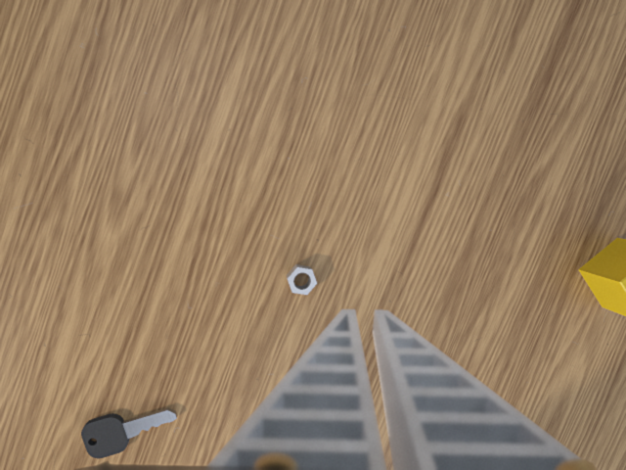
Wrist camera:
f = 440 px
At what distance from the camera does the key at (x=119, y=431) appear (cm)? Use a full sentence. In this image, the depth of the key at (x=119, y=431) is roughly 21.5 cm.
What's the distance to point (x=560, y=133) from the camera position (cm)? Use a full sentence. From the viewpoint of this photo, point (x=560, y=133) is 23.3 cm away.
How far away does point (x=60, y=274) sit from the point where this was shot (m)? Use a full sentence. Looking through the camera, point (x=60, y=274) is about 0.204 m away.
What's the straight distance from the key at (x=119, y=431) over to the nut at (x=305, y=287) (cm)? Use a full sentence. The 3D distance between the key at (x=119, y=431) and the nut at (x=305, y=287) comes to 11.4 cm.
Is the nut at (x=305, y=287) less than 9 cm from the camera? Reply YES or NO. NO
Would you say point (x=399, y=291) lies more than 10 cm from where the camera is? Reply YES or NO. YES
